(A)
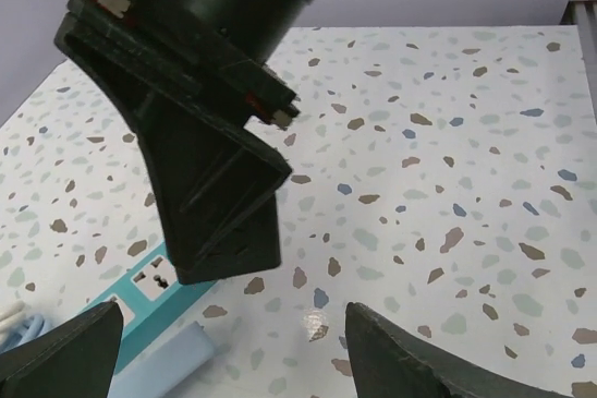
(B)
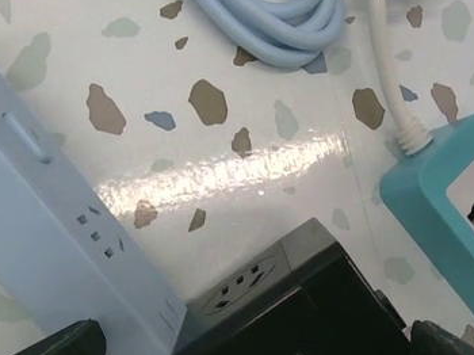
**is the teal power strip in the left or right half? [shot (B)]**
right

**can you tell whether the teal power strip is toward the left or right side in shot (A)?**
left

